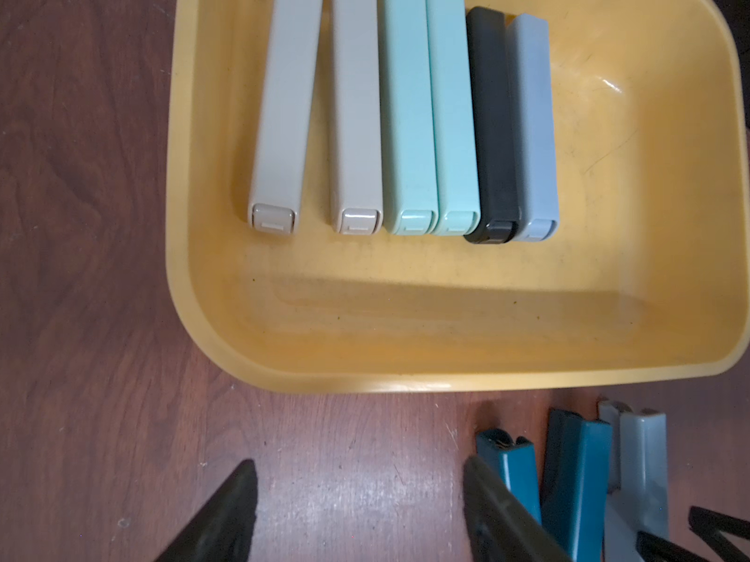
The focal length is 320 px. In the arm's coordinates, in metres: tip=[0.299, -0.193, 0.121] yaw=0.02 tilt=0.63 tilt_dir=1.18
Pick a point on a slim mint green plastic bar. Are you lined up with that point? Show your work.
Slim mint green plastic bar: pixel (406, 96)
Going straight down, the gripper lands at: (317, 388)
Gap right in the picture ≈ 0.044 m
Gap up in the picture ≈ 0.164 m
Picture right, in the arm's axes = (cos(yaw), sin(yaw)) = (cos(0.02), sin(0.02)) = (1.000, 0.020)
Picture up, in the arm's axes = (-sin(yaw), cos(yaw)) = (-0.020, 1.000)
Move = gap right × picture right + gap up × picture up = 0.044 × (1.000, 0.020) + 0.164 × (-0.020, 1.000) = (0.041, 0.165) m
Target = tip + move = (0.299, -0.193) + (0.041, 0.165) = (0.340, -0.028) m
Length of the move = √(0.041² + 0.165²) = 0.170 m
Lined up (within 0.02 m)? 0.170 ≥ 0.02, so no
